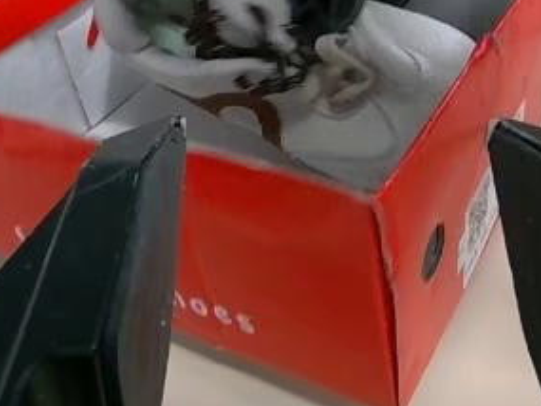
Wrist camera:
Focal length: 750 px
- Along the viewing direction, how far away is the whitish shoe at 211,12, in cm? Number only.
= 26.5
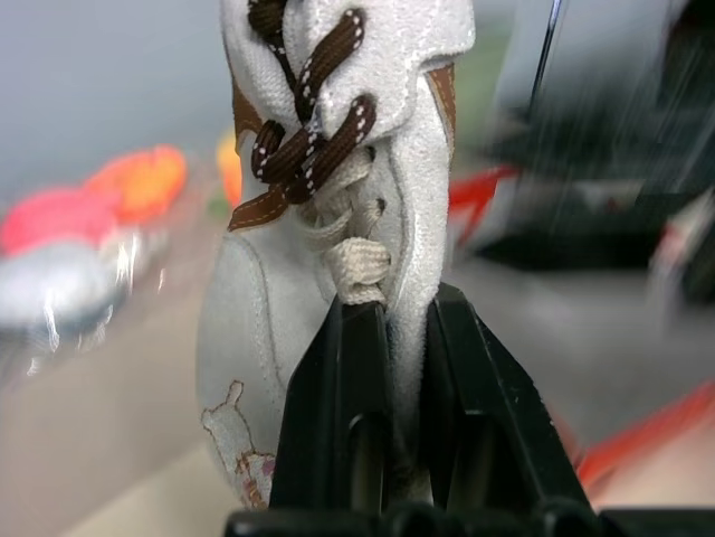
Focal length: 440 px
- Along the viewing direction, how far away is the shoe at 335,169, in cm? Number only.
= 7.6
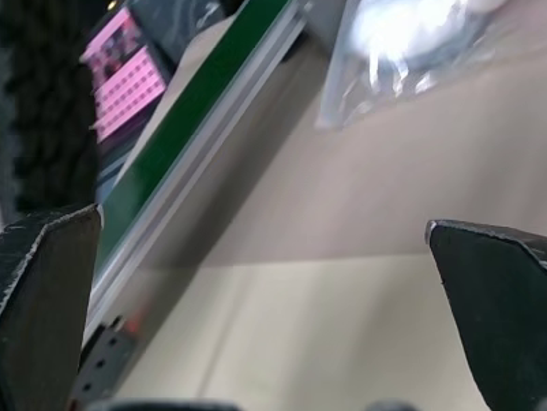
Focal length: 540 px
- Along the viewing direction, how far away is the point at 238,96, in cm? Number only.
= 40.8
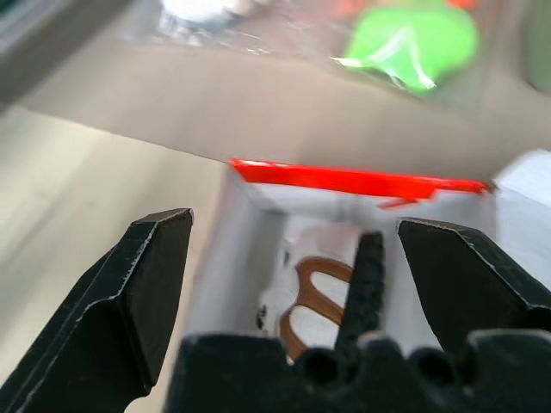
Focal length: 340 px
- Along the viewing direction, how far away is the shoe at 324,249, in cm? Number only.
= 21.1
